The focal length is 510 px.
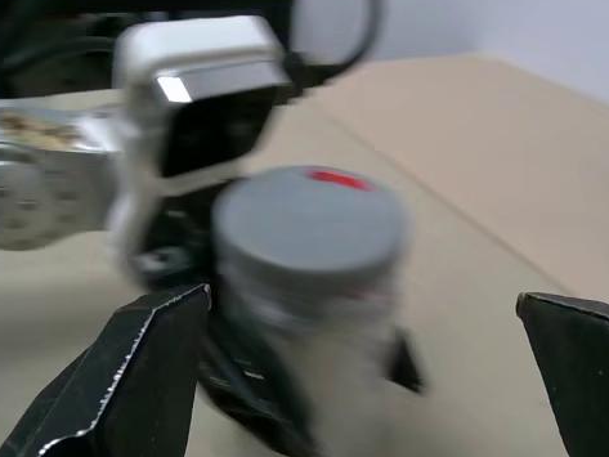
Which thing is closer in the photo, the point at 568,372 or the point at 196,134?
the point at 568,372

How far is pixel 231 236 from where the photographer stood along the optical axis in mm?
136

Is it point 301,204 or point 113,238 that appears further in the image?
point 113,238

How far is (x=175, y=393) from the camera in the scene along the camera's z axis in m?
0.08

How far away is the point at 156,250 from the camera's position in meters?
0.19

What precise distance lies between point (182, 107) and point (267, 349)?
7.5cm

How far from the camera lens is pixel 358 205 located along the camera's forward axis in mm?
145

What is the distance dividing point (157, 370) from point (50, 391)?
0.047 ft

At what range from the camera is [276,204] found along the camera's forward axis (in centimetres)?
14.6

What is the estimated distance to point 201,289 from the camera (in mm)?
99

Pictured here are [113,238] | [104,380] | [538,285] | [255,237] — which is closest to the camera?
[104,380]

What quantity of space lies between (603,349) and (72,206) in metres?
0.22

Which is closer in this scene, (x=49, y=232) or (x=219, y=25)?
(x=219, y=25)

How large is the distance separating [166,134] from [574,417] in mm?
132

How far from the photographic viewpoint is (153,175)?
0.584ft

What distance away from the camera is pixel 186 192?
0.19 metres

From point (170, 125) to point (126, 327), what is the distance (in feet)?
0.32

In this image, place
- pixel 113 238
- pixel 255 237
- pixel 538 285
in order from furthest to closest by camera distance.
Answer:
pixel 538 285 > pixel 113 238 > pixel 255 237

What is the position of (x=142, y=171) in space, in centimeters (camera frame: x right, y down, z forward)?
(-5.6, -2.0, 18.1)

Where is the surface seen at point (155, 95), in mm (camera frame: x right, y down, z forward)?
(-44, -40, 155)

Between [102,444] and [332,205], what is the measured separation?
0.320 feet

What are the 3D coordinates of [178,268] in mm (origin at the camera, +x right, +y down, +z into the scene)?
(-45, 14, 186)

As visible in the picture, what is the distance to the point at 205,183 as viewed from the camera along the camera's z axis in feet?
0.64
